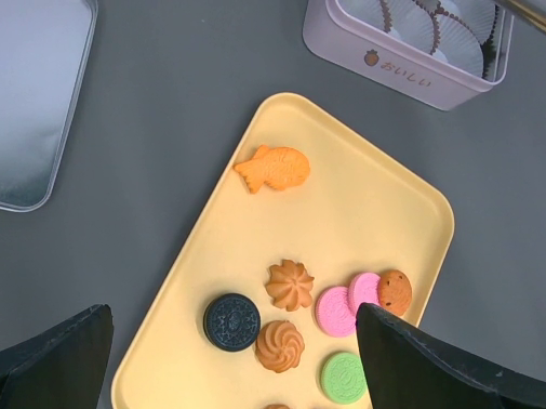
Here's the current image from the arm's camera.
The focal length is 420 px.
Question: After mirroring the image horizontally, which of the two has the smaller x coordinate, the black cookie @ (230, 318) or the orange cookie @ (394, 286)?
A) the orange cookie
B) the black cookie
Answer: A

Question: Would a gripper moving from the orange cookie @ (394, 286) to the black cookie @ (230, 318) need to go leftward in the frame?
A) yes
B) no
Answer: A

